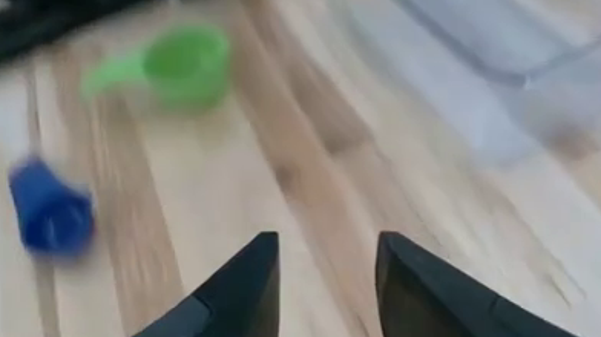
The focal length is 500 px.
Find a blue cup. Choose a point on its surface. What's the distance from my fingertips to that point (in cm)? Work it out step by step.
Where the fingertips would meet: pixel (334, 254), depth ≈ 10.9 cm
Blue cup: pixel (55, 221), depth ≈ 37.0 cm
Forward = object depth − fingertip depth = 37.0 − 10.9 = 26.1 cm
Right of the fingertips ≈ -18.3 cm
Down from the fingertips ≈ 2.0 cm
Straight-line distance = √(forward² + right² + down²) = √(26.1² + (-18.3)² + 2.0²) = 31.9 cm
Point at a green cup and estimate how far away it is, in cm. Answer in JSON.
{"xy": [178, 65], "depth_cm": 44.7}
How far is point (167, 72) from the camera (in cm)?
44.4
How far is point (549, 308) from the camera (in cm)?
27.9
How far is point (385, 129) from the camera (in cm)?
37.7
